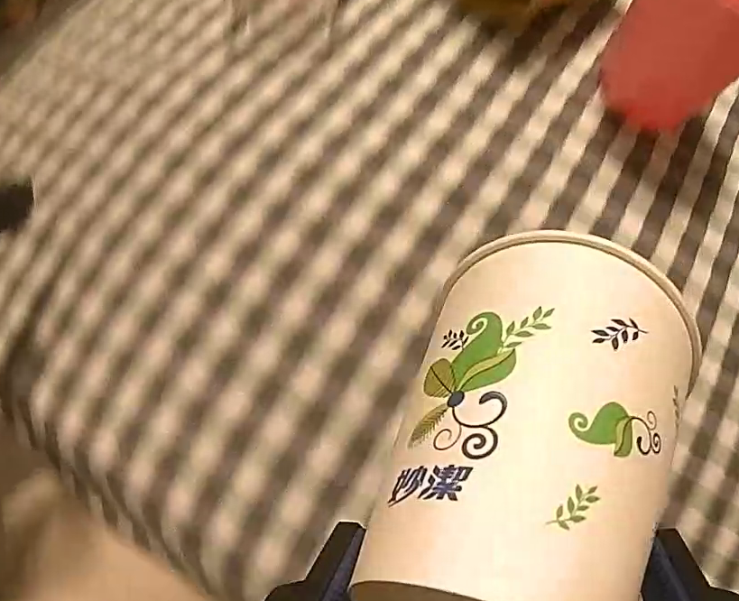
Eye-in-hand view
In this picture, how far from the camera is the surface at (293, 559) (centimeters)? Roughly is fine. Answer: 17 cm
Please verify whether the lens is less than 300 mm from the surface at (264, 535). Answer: yes
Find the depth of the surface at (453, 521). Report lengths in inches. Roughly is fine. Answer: 3 in
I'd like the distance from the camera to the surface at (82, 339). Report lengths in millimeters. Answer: 199 mm
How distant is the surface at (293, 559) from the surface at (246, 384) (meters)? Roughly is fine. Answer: 0.06 m
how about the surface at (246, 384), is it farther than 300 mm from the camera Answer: no
